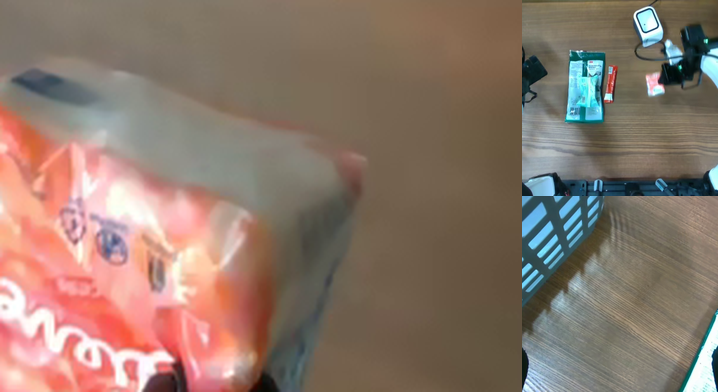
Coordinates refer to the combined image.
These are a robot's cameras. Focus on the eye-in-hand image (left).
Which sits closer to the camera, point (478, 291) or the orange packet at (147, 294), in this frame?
orange packet at (147, 294)
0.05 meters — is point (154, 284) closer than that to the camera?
no
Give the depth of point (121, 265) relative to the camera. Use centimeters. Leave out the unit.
9.0
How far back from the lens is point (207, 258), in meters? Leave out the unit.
0.082
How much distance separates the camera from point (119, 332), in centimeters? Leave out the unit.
9.6
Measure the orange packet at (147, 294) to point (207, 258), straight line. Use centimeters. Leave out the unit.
1.1
